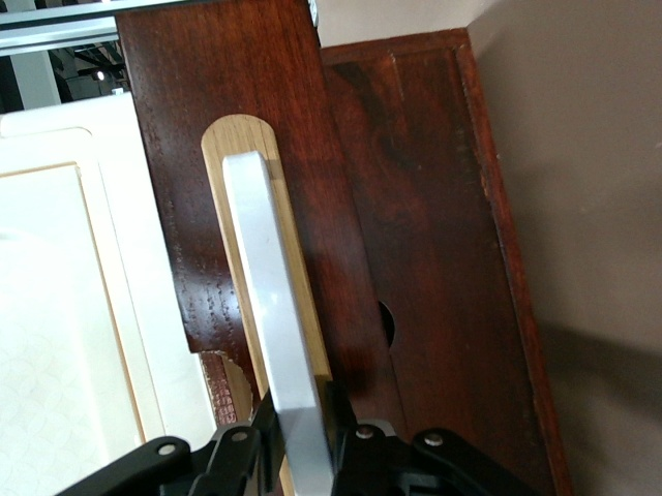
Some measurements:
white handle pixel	(270, 300)
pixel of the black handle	no black handle in view
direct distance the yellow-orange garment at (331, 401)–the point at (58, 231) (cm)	no yellow-orange garment in this image
